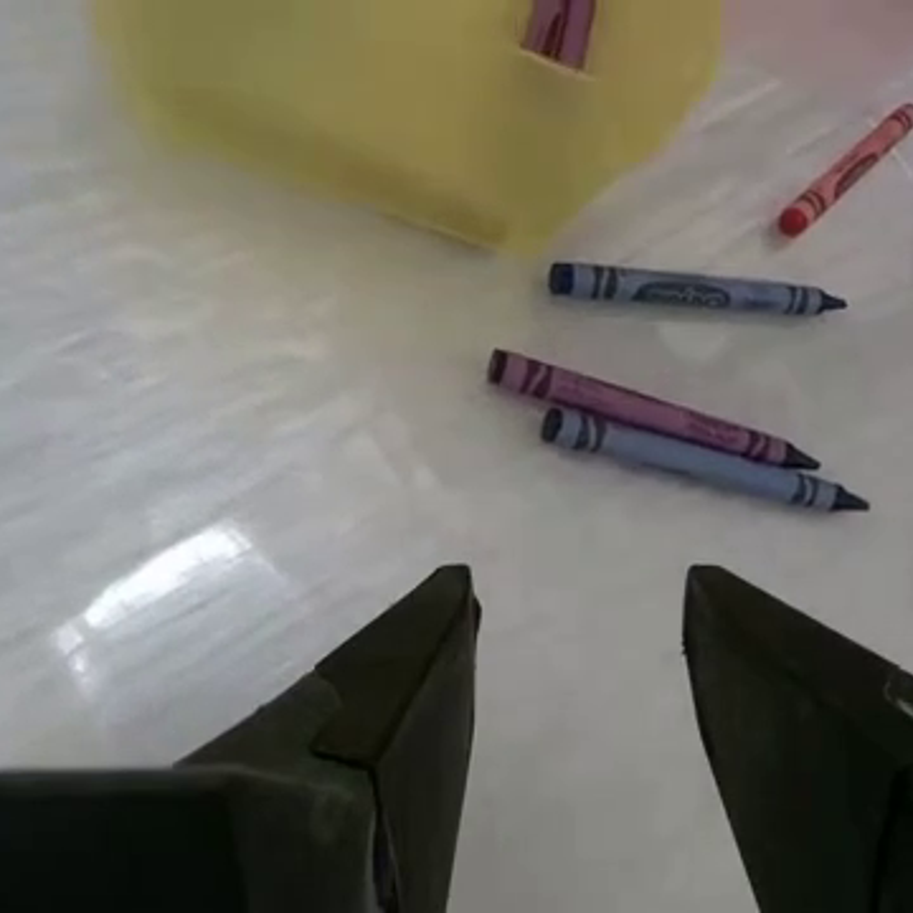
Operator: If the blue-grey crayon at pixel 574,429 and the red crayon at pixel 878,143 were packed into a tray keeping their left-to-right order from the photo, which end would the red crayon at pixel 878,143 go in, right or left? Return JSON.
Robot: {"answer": "right"}
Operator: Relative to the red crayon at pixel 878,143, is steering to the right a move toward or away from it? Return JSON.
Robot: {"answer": "toward"}
